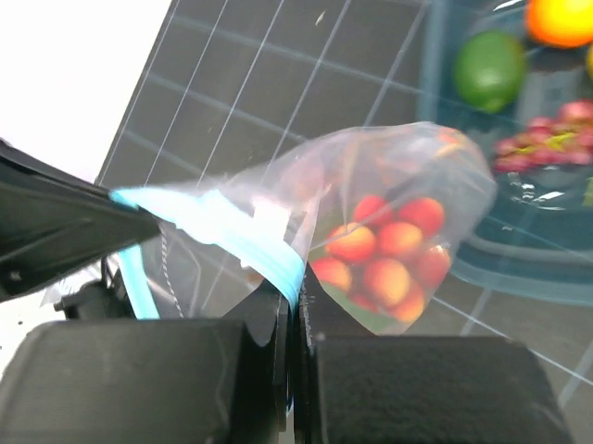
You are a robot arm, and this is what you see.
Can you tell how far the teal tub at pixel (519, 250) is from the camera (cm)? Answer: Estimated at 38.5 centimetres.
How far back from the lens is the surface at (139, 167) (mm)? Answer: It's roughly 623 millimetres from the lens.
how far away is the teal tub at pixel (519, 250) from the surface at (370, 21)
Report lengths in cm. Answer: 34.1 centimetres or so.
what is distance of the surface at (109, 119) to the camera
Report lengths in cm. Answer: About 66.5 centimetres.
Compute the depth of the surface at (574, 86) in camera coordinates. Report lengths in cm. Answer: Depth: 37.8 centimetres.
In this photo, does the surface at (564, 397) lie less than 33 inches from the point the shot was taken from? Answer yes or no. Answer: yes
